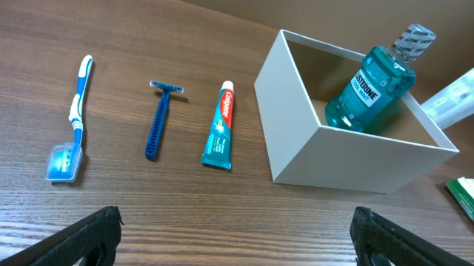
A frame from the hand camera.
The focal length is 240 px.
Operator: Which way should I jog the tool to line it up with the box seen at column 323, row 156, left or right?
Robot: right
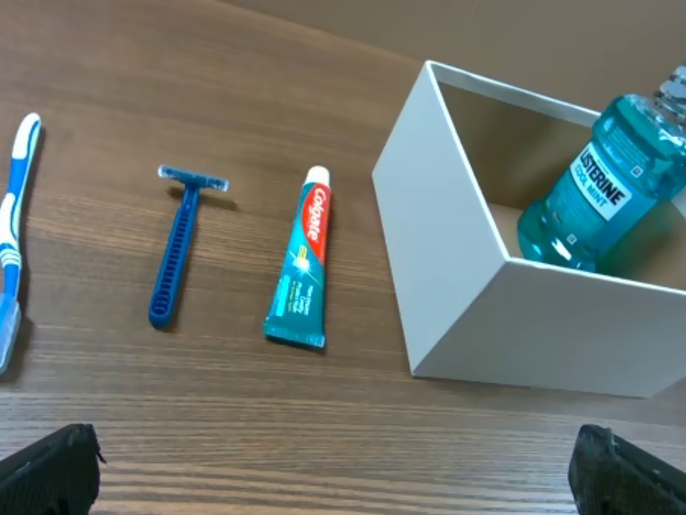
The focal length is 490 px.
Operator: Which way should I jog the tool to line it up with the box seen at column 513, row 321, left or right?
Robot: right
